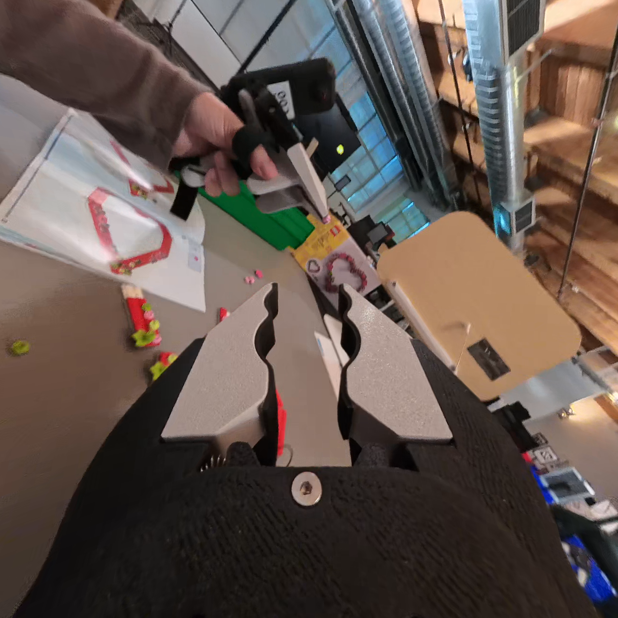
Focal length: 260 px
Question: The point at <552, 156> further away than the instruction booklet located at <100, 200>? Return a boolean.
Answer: True

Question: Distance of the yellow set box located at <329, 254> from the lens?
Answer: 64.9 centimetres

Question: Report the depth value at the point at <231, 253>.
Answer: 42.7 centimetres

